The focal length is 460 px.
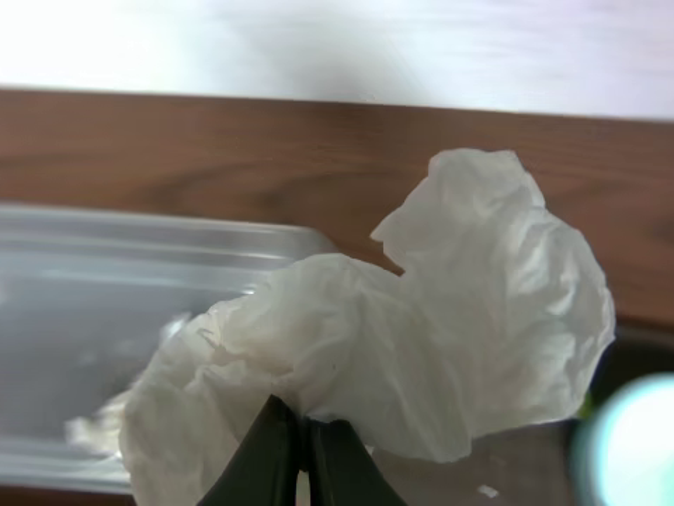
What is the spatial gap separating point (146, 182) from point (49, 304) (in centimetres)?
12.0

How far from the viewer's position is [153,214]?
354mm

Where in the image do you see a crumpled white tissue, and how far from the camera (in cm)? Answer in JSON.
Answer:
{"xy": [434, 338], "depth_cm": 10.2}

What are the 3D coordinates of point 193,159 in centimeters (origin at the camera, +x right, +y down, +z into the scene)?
(-12.2, -7.9, 37.5)

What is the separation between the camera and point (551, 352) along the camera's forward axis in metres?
0.106

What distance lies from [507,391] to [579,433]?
0.247 metres

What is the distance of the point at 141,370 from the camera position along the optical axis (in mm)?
305

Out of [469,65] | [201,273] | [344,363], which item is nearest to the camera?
[344,363]

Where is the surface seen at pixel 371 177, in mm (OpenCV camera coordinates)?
(27, -62, 379)

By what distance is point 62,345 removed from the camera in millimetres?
307

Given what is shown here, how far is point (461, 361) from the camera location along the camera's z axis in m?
0.103

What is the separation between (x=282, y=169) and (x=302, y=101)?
0.071m

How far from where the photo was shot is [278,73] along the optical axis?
376 mm

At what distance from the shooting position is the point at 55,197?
353 mm

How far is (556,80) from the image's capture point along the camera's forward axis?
1.228 ft

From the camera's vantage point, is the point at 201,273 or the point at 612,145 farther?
the point at 612,145

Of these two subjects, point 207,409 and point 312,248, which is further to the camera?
point 312,248
